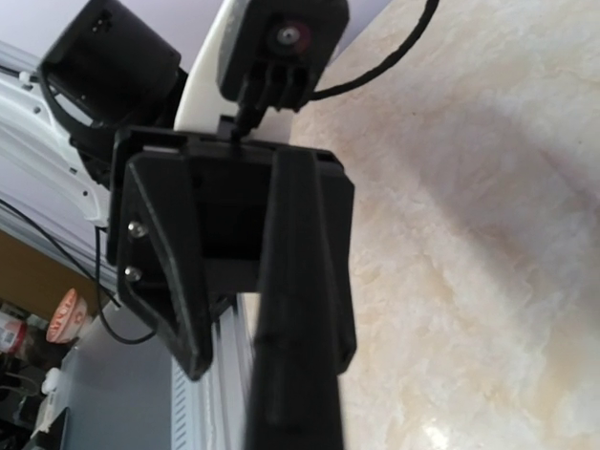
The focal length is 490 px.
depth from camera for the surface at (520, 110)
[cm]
The depth is 34.7 cm.
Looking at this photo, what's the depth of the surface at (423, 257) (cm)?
About 34.8 cm.
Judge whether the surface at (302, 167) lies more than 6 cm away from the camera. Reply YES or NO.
YES
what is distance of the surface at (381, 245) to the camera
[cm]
I'd say 39.0 cm.
